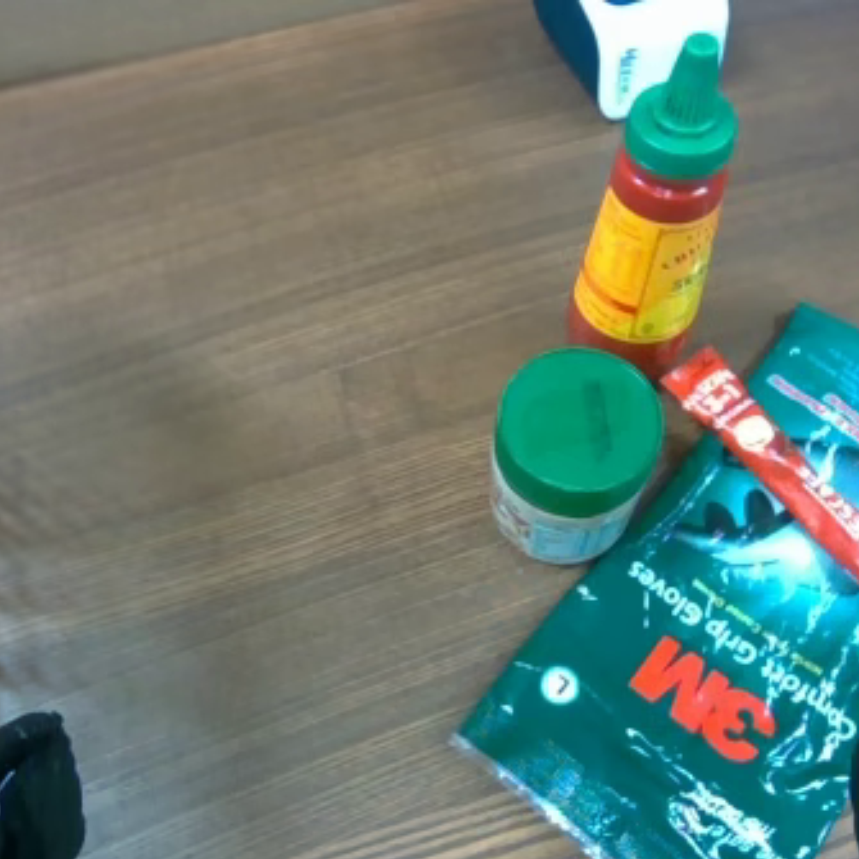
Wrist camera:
Operator: For a person standing where the camera is and facing the same way, which hand, right or left, is farther from the bottle near (639,285)?
Robot: left
Operator: If a waterline drawn on the image rose steadily from its bottom edge, which of the green pouch or the green lid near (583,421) would it reach last?
Robot: the green lid
Operator: Which side, left or right, should the arm veer to avoid clipping the green pouch?
Robot: left
